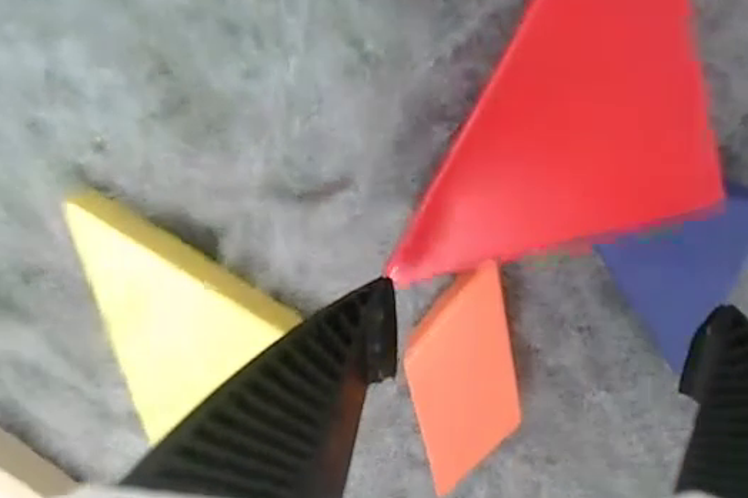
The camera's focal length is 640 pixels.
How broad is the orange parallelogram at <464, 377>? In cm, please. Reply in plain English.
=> I'd estimate 2.6 centimetres.
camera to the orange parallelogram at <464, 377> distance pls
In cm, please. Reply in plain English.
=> Roughly 15.3 centimetres.
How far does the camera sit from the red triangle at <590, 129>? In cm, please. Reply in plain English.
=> Roughly 12.3 centimetres from the viewpoint.
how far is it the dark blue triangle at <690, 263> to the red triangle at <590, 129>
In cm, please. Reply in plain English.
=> Looks like 3.9 centimetres.
